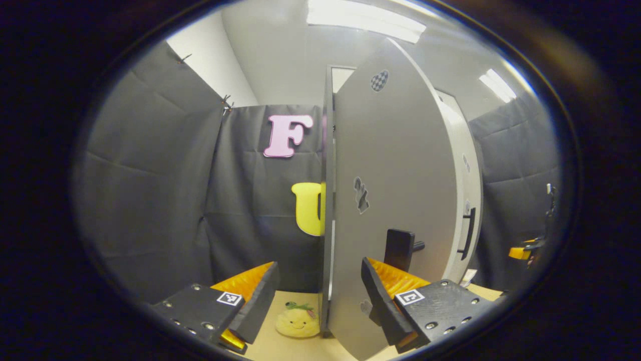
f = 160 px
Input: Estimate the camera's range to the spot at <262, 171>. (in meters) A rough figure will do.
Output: 0.89 meters
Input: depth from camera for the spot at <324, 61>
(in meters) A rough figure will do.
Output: 1.68 meters
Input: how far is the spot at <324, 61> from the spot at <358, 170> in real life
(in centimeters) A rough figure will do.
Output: 239 centimeters
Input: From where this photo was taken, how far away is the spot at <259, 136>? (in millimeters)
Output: 939 millimeters
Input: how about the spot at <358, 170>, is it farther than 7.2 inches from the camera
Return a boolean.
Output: true
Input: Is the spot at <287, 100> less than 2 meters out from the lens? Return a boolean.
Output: false
